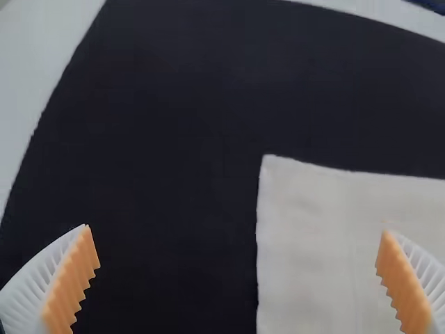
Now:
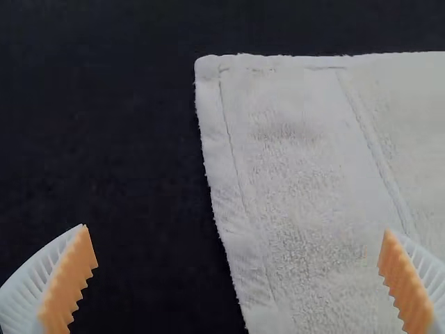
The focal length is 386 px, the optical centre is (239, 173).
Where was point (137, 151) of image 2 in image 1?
[225, 193]
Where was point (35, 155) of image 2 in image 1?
[167, 178]
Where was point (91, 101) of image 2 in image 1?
[204, 160]
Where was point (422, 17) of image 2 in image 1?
[411, 152]
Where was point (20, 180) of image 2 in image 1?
[156, 188]
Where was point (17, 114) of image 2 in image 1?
[156, 152]
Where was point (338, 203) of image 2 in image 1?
[319, 243]
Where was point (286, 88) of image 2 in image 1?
[308, 182]
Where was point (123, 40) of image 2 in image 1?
[226, 130]
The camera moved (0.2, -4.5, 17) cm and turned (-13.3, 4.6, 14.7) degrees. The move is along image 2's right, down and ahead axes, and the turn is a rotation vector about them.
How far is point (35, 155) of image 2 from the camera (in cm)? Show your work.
Match in image 1: (167, 178)
Lens distortion: too large to triangulate
Estimated depth ~ 16.8 cm
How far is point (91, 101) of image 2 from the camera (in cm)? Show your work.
Match in image 1: (204, 160)
Lens distortion: too large to triangulate
Estimated depth ~ 18.6 cm
